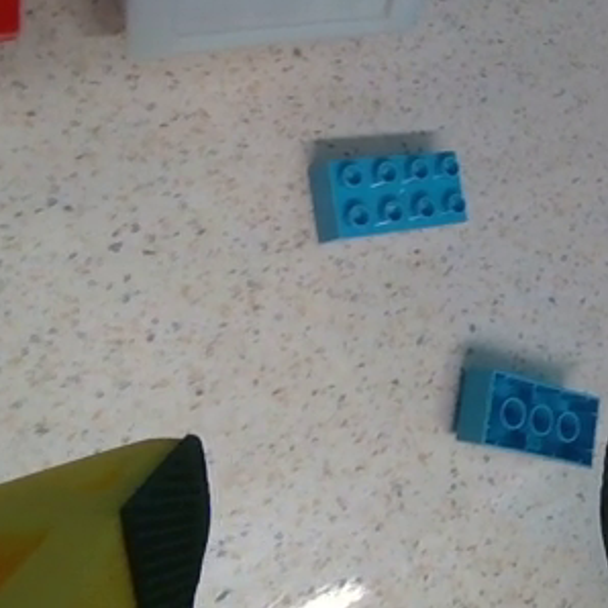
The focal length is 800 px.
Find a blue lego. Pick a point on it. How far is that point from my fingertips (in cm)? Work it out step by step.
Where the fingertips would meet: pixel (406, 482), depth ≈ 9.3 cm
Blue lego: pixel (388, 194), depth ≈ 32.5 cm
Ahead = object depth - fingertip depth = 32.5 - 9.3 = 23.2 cm
Right of the fingertips ≈ -0.4 cm
Down from the fingertips ≈ -3.3 cm
Straight-line distance = √(ahead² + right² + down²) = √(23.2² + (-0.4)² + (-3.3)²) = 23.4 cm
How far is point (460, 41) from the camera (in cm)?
38.4
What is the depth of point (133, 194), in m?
0.29
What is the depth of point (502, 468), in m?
0.35
